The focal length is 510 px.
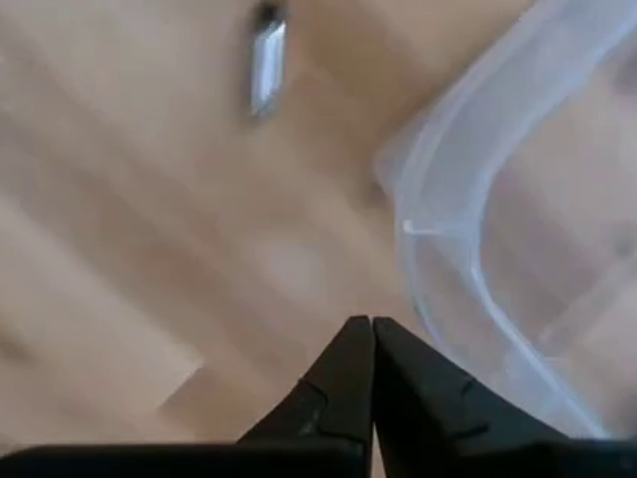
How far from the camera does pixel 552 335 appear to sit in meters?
0.254

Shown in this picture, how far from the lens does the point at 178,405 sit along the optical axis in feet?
0.795

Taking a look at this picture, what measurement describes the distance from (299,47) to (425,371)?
17.2 cm

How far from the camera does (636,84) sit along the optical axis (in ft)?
0.756

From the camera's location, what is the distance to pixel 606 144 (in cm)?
23.5

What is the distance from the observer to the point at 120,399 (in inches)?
9.40

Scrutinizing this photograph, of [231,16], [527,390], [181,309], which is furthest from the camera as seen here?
[527,390]

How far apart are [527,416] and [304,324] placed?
0.596 feet

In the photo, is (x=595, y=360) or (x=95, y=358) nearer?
(x=95, y=358)

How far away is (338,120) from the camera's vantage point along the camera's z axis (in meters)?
0.222

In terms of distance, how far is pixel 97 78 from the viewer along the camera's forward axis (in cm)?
21.0

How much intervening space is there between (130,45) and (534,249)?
0.203 m

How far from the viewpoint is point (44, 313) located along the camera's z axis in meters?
0.227

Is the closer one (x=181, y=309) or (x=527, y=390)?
(x=181, y=309)

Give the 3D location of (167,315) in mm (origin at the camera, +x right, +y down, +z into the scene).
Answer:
(-69, 35, 233)

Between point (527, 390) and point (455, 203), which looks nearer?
point (455, 203)

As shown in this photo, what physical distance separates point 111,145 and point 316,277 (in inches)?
4.17

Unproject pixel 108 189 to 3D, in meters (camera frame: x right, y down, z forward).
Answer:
(-0.090, -0.021, 0.219)

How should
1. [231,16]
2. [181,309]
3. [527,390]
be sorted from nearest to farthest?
1. [231,16]
2. [181,309]
3. [527,390]

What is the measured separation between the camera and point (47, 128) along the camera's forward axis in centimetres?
21.2

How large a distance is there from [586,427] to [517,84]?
185 mm

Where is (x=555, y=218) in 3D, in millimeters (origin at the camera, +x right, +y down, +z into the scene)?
(114, -10, 241)

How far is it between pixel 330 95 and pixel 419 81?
0.130 feet
